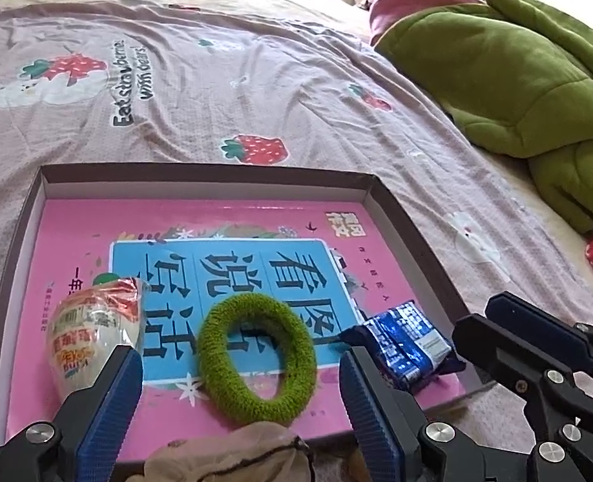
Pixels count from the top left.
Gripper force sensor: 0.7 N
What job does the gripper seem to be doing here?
Picking up or placing small items
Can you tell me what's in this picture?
A black gripper is over a shallow box on a strawberry-print cloth, and in the box are a fuzzy green ring, a blue packet and an egg-shaped wrapped item lying on a pink and blue sheet with Chinese writing.
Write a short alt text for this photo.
Robot gripper reaching toward a shallow box of small items on a strawberry-patterned cloth.
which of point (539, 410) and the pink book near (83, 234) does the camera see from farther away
The pink book near (83, 234).
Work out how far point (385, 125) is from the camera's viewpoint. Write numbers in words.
Fifty-three centimetres.
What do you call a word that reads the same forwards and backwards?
A palindrome
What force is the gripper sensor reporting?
0.7 N
